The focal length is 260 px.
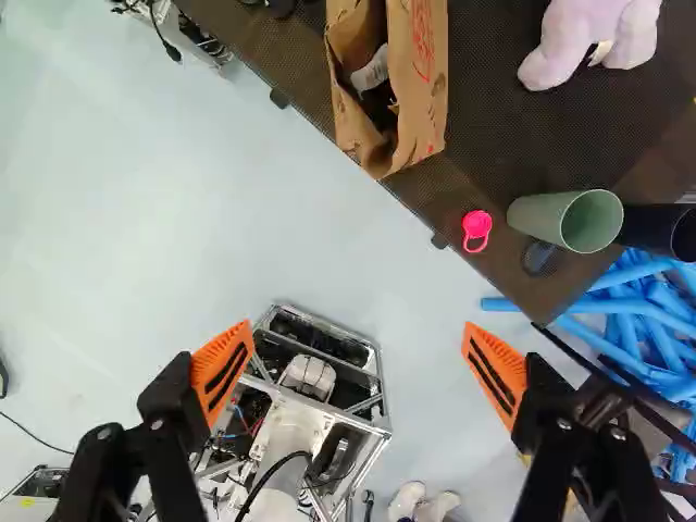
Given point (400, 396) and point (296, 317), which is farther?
point (400, 396)

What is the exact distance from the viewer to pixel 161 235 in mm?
1194

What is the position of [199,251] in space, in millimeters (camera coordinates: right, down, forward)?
(-745, -97, 1216)

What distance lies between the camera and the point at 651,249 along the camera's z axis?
41.9 centimetres

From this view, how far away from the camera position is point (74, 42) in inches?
38.30

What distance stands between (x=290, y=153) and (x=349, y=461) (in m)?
1.168

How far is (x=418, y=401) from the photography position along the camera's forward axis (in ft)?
4.762

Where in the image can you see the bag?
[425,92]

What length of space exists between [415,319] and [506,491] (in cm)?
139.5

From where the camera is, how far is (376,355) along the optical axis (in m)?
1.258

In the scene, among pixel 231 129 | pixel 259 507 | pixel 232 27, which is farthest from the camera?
pixel 231 129

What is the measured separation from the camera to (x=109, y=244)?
3.937 feet

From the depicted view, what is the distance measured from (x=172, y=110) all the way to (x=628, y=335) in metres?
2.243

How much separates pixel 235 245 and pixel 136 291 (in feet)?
1.871

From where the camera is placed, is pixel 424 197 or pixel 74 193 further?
pixel 74 193

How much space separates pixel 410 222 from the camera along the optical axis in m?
1.179

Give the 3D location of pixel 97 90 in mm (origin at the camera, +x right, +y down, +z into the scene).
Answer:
(-1083, -756, 1026)

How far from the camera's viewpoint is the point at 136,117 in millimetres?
1058
